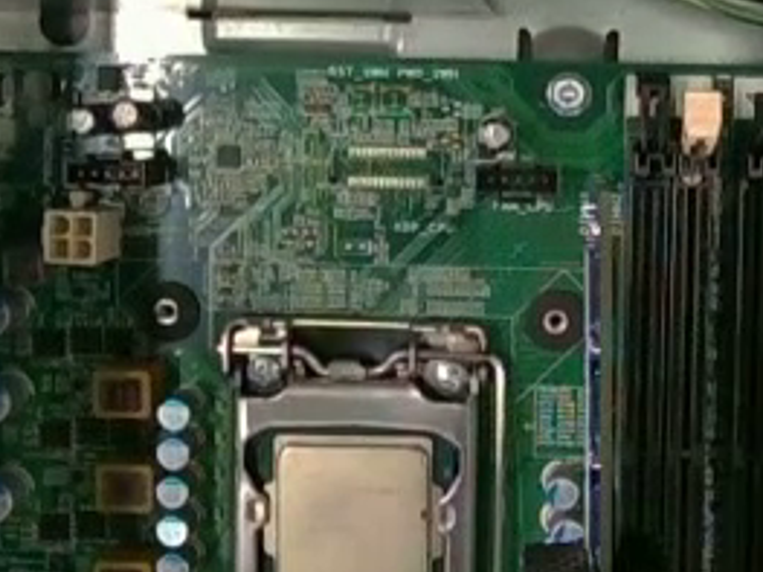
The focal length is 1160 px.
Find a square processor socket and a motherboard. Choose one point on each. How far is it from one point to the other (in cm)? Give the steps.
Square processor socket: pixel (352, 497), depth ≈ 21.5 cm
Motherboard: pixel (166, 387), depth ≈ 22.0 cm
Gap across the image ≈ 4.1 cm
Depth gap = 22.0 − 21.5 = 0.5 cm
Distance = √(gap across the image² + depth gap²) = √(4.1² + 0.5²) = 4.1 cm
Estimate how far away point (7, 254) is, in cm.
21.7
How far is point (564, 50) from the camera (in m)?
0.227
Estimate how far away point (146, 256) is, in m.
0.221
